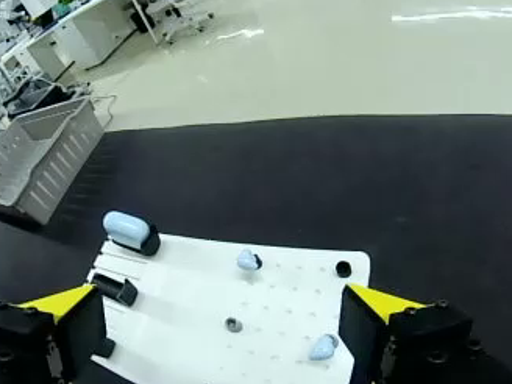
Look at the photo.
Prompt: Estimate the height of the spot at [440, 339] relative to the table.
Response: 175 millimetres.

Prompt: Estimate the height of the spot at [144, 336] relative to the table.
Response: 0 millimetres.

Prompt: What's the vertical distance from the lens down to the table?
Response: 259 millimetres.

